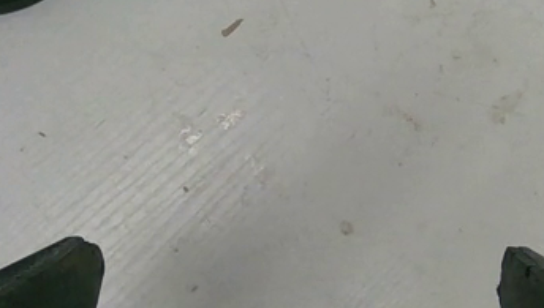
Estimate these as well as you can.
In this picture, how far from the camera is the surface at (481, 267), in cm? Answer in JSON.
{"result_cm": 33.0}
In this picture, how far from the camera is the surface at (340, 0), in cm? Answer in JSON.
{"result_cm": 33.9}
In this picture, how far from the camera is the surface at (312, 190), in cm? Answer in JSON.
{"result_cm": 32.7}
